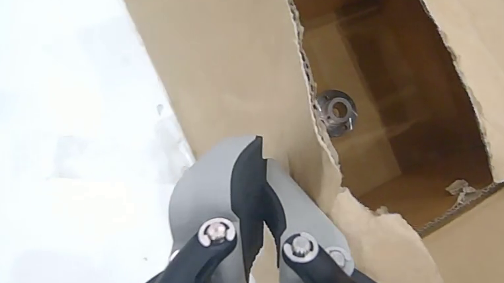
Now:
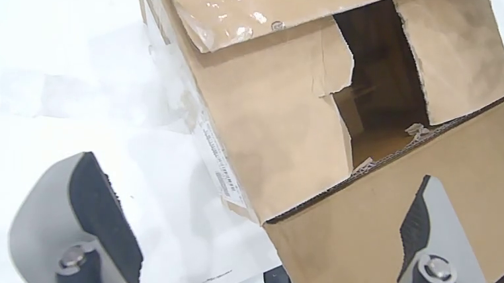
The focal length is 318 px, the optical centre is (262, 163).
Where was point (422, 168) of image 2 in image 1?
[468, 240]
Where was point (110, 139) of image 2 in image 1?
[125, 197]
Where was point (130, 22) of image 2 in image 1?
[143, 77]
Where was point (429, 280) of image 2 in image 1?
on the gripper
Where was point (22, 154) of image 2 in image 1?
[36, 217]
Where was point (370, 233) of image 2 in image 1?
out of view
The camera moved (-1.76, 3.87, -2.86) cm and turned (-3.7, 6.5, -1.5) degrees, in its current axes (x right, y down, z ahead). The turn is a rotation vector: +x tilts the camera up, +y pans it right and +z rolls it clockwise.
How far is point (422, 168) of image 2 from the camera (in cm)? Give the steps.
Same point in image 1: (468, 240)
Lens distortion: too large to triangulate
Depth ≈ 26.4 cm
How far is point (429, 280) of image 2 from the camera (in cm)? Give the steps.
Same point in image 1: it moves with the camera, so can't triangulate
Depth ≈ 8.0 cm
